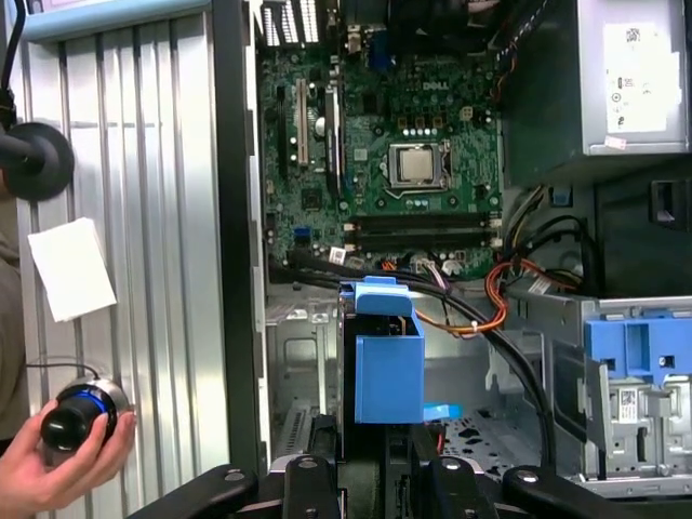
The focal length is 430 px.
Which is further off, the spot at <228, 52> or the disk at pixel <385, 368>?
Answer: spot at <228, 52>
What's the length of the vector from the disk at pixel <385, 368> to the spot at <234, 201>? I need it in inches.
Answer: 7.8
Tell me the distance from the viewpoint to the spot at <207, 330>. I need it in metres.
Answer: 0.458
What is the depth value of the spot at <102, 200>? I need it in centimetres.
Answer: 45.5
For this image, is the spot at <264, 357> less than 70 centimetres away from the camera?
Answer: Yes.
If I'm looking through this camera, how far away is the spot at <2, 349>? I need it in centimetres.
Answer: 56.8
